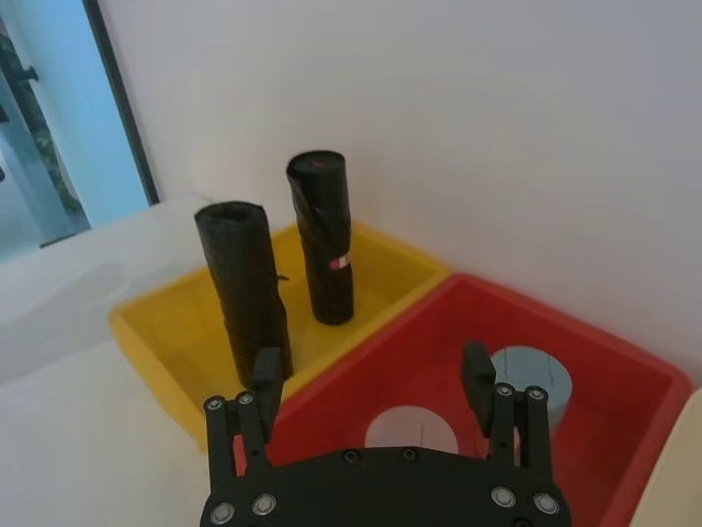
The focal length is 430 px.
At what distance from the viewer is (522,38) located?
0.276 metres

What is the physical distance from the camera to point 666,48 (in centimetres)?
22.9

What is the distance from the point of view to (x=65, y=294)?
476 millimetres

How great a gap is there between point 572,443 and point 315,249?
244 mm

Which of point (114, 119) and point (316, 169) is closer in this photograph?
point (316, 169)

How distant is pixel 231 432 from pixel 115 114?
87.7cm

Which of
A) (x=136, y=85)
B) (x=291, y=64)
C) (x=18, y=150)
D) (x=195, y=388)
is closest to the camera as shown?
(x=195, y=388)

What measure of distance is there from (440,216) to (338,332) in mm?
144

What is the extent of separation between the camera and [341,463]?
109mm

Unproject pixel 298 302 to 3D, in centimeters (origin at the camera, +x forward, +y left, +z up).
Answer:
(44.9, 5.6, -4.0)

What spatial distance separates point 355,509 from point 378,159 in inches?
13.71

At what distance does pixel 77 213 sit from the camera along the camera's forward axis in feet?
5.816

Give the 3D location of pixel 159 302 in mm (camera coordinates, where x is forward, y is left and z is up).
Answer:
(371, 167, -34)

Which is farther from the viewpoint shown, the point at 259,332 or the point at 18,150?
the point at 18,150

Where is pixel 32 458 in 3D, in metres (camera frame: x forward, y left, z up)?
(0.321, 0.241, -0.147)

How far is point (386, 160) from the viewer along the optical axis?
40.3 centimetres

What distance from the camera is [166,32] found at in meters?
0.556

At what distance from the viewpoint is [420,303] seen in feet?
1.121

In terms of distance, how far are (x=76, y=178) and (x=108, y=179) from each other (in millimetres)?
330

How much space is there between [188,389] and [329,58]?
31.9 centimetres

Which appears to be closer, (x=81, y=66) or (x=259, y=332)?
(x=259, y=332)

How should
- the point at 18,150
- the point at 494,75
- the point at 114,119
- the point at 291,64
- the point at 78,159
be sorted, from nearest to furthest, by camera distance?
the point at 494,75
the point at 291,64
the point at 114,119
the point at 78,159
the point at 18,150

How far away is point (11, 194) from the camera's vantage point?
5.474 ft
